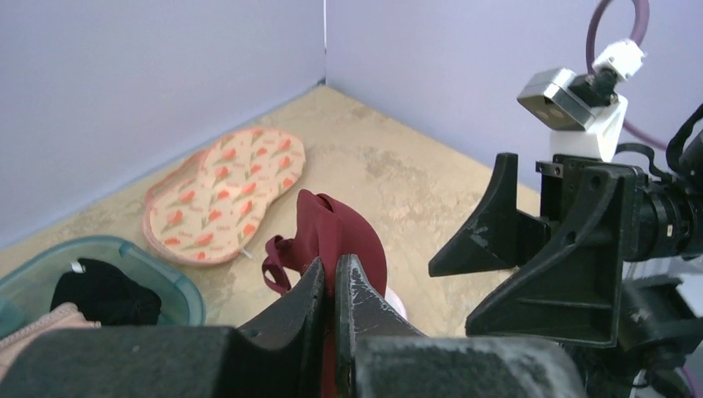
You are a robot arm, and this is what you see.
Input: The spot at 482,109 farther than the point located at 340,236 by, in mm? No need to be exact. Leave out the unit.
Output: 560
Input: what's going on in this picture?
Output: a gripper is holding a piece of fabric over a tabletop, with a patterned cloth item and a bin of fabric items nearby and another robot gripper on the right.
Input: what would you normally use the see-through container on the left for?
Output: it's normally used for storing or carrying things.
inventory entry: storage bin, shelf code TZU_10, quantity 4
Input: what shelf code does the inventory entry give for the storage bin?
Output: shelf code TZU_10
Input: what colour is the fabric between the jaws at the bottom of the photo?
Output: it's dark red, like maroon.
